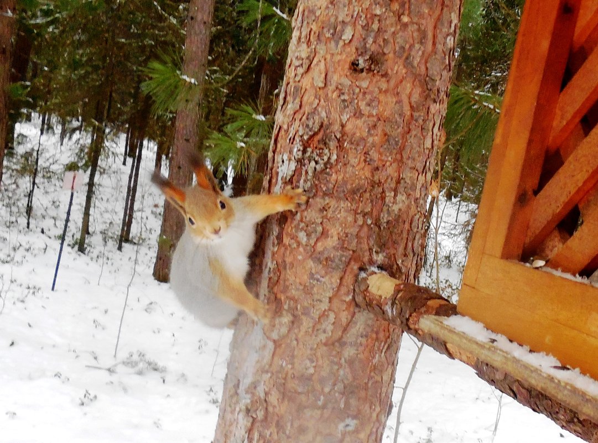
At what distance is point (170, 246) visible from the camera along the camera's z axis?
6.26m

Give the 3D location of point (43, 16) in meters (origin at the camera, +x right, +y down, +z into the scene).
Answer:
(-4.05, -3.24, 7.28)

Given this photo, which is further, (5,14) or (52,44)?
(52,44)

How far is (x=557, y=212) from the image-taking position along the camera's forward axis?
1003 millimetres

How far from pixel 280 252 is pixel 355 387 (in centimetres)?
48

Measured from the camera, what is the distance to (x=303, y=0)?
1.49 m

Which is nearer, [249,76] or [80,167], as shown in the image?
[249,76]

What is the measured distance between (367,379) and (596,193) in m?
0.84

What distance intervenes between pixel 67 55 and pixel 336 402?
350 inches

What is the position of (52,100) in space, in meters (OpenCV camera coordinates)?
(-4.35, -2.13, 8.12)

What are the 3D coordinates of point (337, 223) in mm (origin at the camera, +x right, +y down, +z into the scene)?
(116, 7, 1399)

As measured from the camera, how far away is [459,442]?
13.1ft

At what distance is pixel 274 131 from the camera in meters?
1.56

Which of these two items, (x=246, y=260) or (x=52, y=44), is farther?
(x=52, y=44)

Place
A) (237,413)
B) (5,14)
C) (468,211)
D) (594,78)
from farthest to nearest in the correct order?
(468,211)
(5,14)
(237,413)
(594,78)

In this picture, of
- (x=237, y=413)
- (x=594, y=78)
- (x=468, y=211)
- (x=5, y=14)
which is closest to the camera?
(x=594, y=78)

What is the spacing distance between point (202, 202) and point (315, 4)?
2.41 feet

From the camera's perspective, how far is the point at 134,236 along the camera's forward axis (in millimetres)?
10414

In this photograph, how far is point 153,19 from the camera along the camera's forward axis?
763 centimetres

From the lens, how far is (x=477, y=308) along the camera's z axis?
1109 mm

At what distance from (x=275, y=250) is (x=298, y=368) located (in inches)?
14.7

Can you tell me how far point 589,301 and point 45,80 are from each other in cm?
1010

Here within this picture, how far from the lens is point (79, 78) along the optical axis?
7961 millimetres
